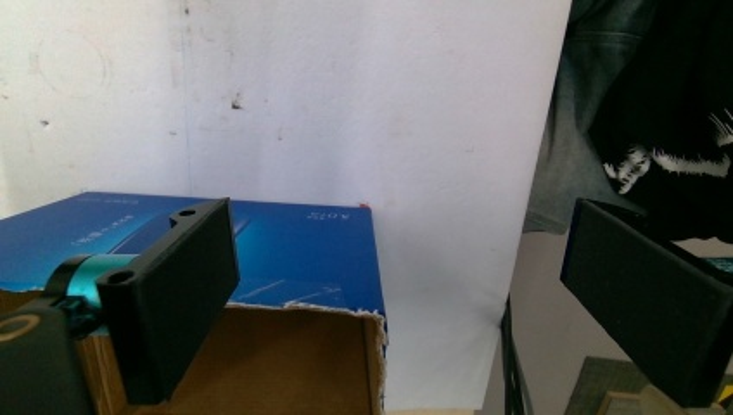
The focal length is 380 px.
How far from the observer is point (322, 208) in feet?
1.074

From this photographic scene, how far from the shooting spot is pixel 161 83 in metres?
0.299

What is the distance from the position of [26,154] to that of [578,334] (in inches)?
56.36

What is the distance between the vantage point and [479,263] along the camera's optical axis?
364 millimetres

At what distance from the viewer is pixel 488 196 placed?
342mm

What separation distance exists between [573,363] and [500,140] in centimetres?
126.8

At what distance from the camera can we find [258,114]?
0.310 metres

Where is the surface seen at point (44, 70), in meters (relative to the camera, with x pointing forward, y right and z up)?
(0.293, -0.253, 0.108)

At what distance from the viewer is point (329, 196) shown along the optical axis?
335mm

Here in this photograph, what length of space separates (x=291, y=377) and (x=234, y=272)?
0.624 ft

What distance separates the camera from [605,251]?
0.282 ft

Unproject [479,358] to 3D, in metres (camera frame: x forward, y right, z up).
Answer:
(0.401, 0.121, -0.162)

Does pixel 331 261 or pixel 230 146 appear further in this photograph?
pixel 230 146

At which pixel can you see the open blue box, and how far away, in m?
(286, 260), 0.222 m

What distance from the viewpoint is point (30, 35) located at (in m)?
0.285

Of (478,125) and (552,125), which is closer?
(478,125)

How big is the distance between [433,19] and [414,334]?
29.3cm

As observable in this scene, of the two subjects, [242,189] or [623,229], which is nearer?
[623,229]
